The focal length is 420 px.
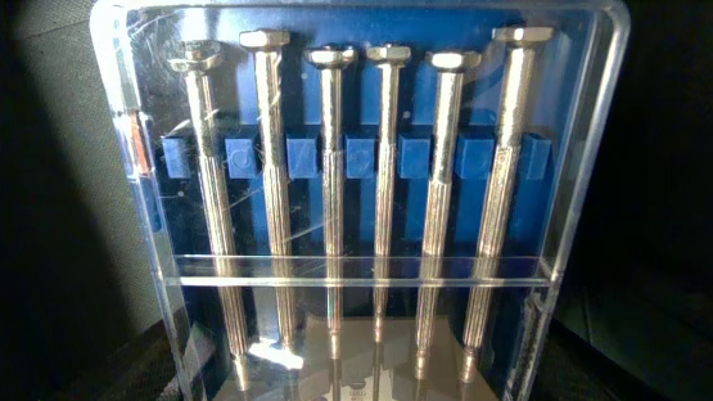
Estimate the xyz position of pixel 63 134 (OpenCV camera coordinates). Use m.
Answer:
(-0.083, -0.019, 0.115)

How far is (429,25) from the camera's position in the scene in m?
0.06

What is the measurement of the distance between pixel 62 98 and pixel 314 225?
0.09 meters

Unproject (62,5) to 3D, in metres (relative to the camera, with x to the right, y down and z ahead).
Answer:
(-0.078, -0.052, 0.107)

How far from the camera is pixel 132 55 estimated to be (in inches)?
2.46

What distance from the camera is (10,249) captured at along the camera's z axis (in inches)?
4.86

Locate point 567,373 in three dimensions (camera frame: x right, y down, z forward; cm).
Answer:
(3.4, 2.8, 6.8)

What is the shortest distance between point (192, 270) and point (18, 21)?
91mm

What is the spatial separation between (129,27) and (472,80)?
0.05 m

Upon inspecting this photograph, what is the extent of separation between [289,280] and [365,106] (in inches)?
1.34

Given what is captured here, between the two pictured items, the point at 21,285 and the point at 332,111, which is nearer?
the point at 332,111

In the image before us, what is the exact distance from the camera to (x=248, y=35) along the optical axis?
62 millimetres

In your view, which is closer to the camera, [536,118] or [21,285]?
[536,118]

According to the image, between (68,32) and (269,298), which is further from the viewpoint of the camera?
(68,32)

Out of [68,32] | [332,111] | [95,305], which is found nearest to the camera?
[332,111]

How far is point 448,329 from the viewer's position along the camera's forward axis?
82 millimetres

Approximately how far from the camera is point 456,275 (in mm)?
77

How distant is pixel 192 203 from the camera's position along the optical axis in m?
0.07

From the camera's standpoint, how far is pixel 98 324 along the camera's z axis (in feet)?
0.43

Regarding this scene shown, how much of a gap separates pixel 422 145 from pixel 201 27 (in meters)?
0.04

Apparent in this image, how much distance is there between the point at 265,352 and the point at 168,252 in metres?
0.03

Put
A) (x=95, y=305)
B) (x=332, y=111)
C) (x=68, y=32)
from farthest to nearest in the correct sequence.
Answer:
1. (x=95, y=305)
2. (x=68, y=32)
3. (x=332, y=111)

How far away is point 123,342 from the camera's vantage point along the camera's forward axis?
5.27 inches
